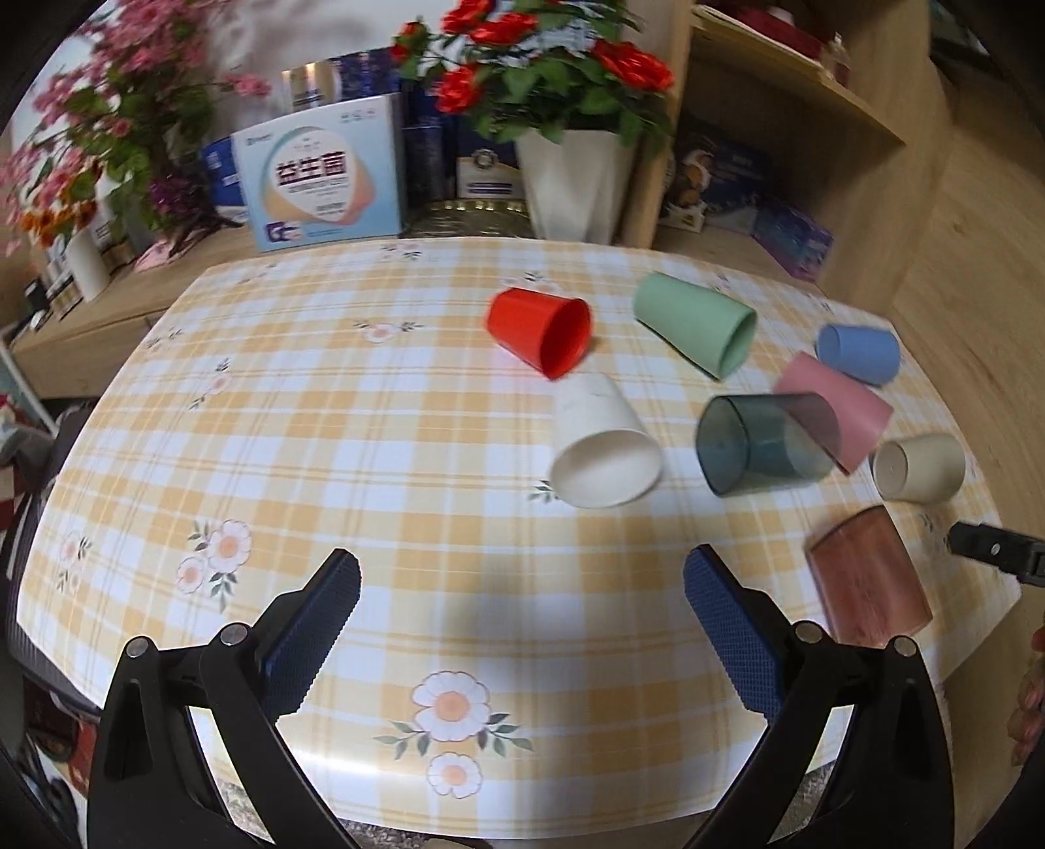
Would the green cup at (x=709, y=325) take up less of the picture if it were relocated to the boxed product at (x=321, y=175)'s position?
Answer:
yes
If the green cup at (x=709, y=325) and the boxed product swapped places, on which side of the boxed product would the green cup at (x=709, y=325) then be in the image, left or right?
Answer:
left
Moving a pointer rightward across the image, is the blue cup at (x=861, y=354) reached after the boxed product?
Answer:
yes
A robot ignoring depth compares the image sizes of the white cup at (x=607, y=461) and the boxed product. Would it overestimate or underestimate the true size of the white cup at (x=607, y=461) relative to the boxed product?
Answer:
overestimate
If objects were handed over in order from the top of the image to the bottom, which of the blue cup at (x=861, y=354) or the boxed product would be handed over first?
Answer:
the boxed product
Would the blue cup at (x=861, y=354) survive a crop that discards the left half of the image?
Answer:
yes
